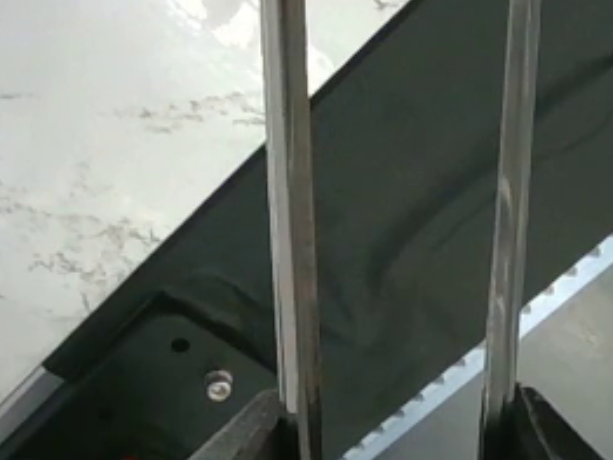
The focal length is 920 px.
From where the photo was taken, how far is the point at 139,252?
309 mm

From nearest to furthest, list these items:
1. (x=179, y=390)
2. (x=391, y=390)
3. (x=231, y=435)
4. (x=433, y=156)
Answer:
(x=231, y=435) → (x=433, y=156) → (x=179, y=390) → (x=391, y=390)

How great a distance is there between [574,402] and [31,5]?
253 millimetres

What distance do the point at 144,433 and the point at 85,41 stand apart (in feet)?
0.474

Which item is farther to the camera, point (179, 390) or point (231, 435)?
point (179, 390)

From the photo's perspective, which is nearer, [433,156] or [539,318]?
[433,156]

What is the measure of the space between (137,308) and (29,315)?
0.115 ft

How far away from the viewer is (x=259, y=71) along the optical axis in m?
0.280

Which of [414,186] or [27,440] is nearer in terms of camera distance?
[414,186]

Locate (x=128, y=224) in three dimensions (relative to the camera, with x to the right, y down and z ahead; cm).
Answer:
(-5.6, -0.1, 30.2)

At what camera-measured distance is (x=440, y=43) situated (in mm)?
280

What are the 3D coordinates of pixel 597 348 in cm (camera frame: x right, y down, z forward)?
(11.6, 4.7, 35.6)

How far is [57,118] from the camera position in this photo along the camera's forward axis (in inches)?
11.04

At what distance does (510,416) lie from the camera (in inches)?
5.27

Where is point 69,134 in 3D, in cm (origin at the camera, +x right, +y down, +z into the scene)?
(-7.0, -2.8, 28.4)

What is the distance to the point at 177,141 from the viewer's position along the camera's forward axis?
28.9cm

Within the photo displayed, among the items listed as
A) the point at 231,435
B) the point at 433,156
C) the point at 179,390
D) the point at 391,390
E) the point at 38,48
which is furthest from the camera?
the point at 391,390

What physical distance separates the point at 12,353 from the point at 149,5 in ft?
0.434

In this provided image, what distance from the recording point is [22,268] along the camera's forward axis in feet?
1.005

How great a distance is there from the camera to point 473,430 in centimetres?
37.3

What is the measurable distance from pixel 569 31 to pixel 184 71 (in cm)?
11.7

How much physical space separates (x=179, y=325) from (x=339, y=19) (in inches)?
4.52

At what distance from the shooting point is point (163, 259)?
0.311 m
